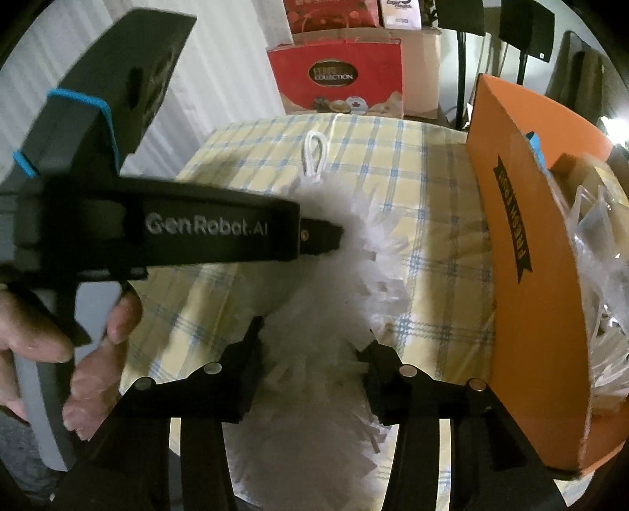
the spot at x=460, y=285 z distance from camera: 14 centimetres.
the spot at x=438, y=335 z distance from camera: 13 centimetres.
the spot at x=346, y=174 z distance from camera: 22 centimetres.
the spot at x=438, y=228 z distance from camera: 17 centimetres.
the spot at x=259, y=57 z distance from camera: 35 centimetres.
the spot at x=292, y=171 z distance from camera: 23 centimetres.
